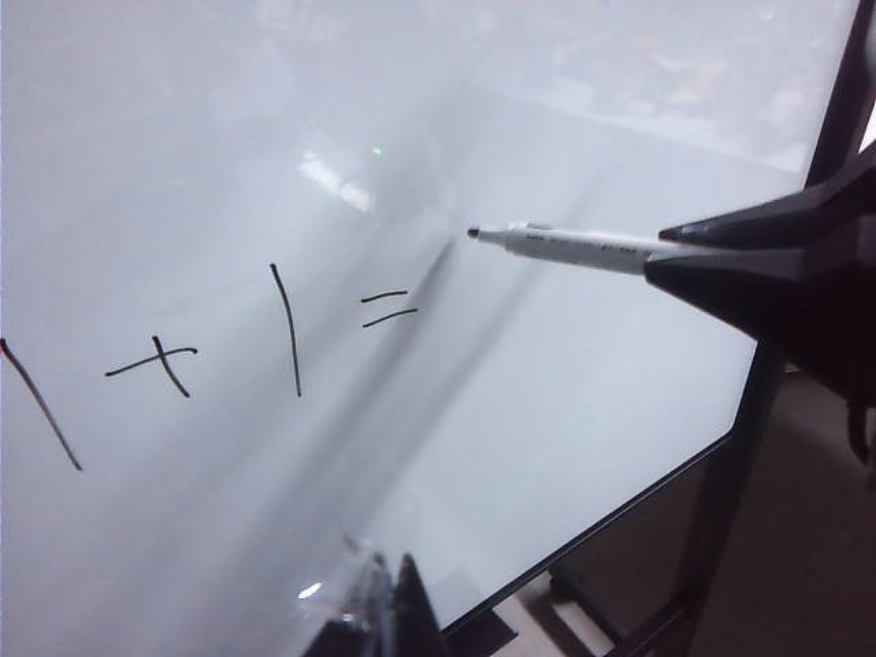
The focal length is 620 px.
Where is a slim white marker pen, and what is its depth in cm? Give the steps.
Position in the image: (609, 252)
Edge pixels: (591, 265), (595, 231)
Size in the image = sqrt((595 - 591)**2 + (265 - 231)**2) = 34 px
Real size ~ 1.4 cm
Depth = focal length * real size / size in the image = 620 * 1.4 / 34 = 25.5 cm
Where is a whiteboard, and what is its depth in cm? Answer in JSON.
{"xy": [196, 144], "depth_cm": 22.0}
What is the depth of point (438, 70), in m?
0.26
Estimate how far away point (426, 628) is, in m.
0.08
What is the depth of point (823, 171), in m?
0.47
